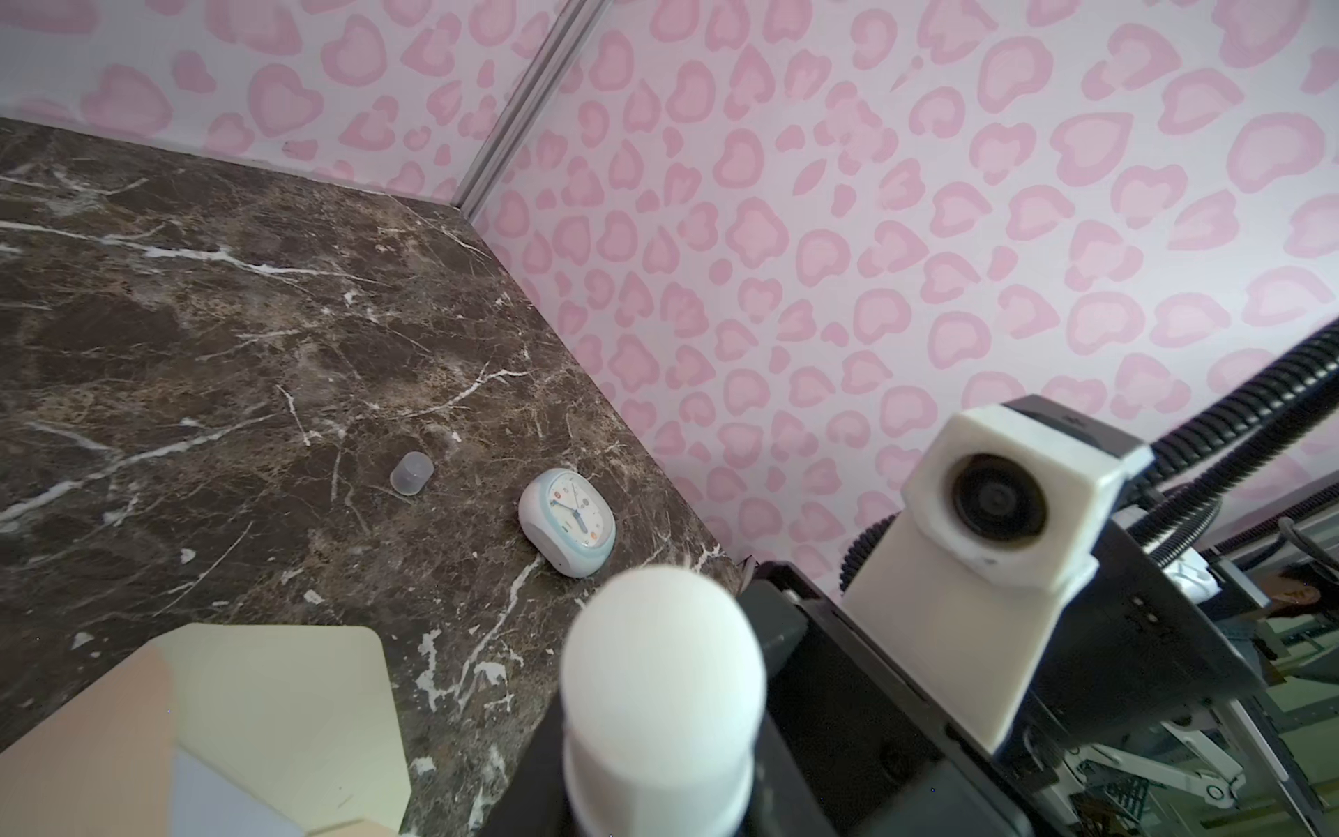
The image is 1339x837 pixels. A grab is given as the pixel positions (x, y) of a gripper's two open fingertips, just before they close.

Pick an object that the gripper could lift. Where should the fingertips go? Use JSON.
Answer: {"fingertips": [[382, 462], [432, 496]]}

